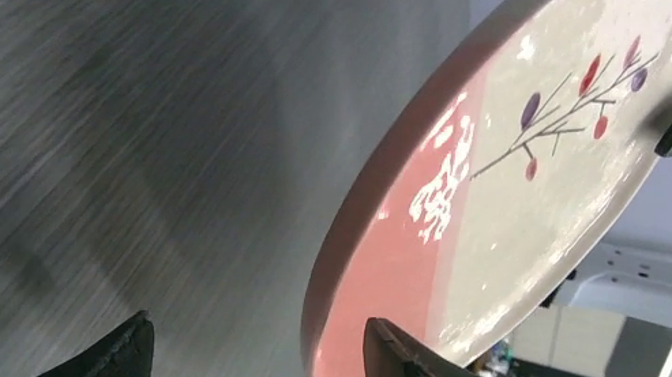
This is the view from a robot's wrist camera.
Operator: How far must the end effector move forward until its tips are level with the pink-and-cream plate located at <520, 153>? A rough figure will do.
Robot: 2 in
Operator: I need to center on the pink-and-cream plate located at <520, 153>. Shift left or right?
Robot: Right
